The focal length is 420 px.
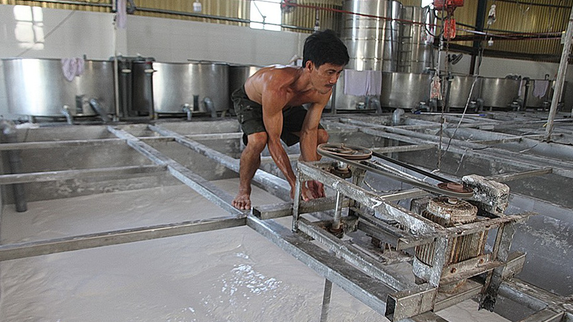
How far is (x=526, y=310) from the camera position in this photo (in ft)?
8.34

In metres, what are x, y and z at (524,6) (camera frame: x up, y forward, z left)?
(3.90, 10.53, -6.01)

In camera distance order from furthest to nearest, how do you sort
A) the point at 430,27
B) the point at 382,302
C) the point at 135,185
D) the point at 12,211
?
the point at 430,27 → the point at 135,185 → the point at 12,211 → the point at 382,302

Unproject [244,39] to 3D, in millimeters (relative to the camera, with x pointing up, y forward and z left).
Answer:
(2006, 6918, 686)

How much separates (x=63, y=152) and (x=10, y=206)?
698mm

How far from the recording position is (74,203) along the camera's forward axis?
170 inches

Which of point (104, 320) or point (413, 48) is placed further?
point (413, 48)

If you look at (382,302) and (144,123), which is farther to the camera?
(144,123)

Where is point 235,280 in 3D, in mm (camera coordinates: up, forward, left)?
(-848, 2955, 361)

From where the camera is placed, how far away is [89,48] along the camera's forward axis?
5.64 meters

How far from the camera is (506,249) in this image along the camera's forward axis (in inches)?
52.3

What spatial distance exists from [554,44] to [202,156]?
403 inches

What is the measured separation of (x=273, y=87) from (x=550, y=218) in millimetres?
1723

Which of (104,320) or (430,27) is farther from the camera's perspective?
(430,27)

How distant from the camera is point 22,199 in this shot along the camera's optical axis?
3938 millimetres

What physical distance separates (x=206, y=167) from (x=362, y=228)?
358cm

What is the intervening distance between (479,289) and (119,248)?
281 cm

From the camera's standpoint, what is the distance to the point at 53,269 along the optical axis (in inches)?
117

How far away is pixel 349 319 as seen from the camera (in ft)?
8.51

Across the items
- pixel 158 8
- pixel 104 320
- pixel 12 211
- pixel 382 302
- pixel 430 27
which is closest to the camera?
pixel 382 302

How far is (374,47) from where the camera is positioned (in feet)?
24.4

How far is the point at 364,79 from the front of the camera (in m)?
6.40

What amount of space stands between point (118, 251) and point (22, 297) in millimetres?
759
